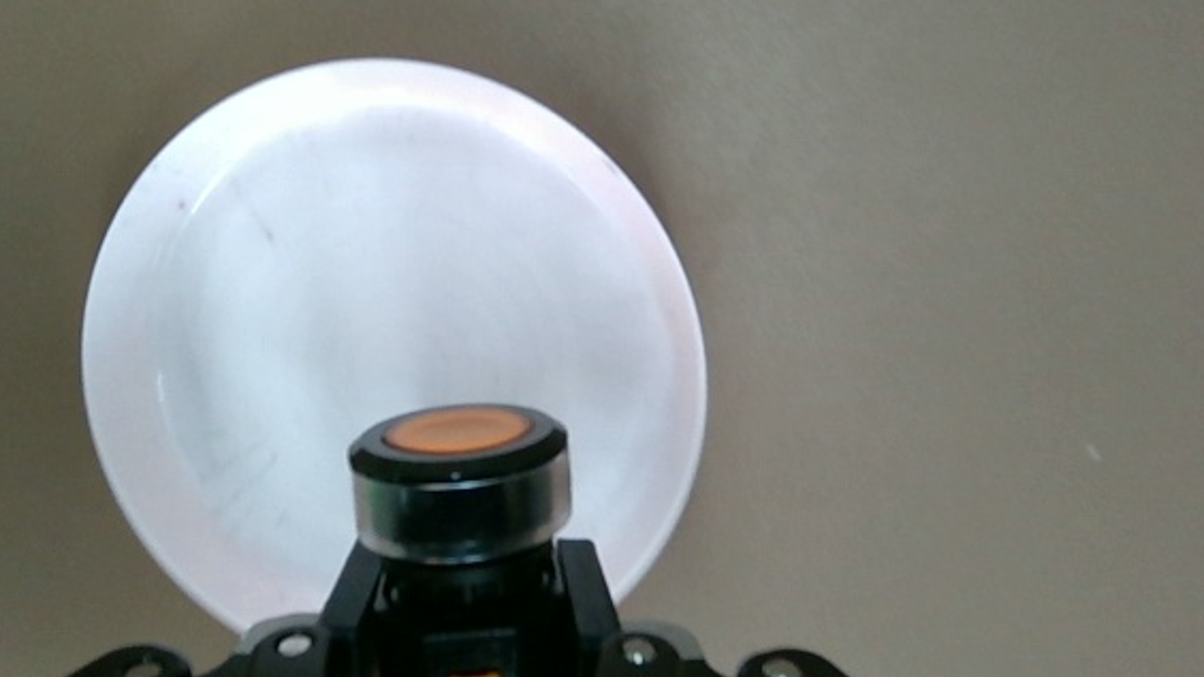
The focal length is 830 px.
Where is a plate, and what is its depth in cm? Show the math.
Pixel: (366, 242)
Edges: (84, 362), (694, 311)
Apparent size = √((694 - 84)² + (362 - 311)²) = 612 px
Actual size ≈ 18.3 cm
Depth = focal length × actual size / apparent size = 830 × 18.3 / 612 = 24.8 cm
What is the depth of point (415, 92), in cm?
23.1
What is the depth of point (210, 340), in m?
0.256
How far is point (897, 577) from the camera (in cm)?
25.0
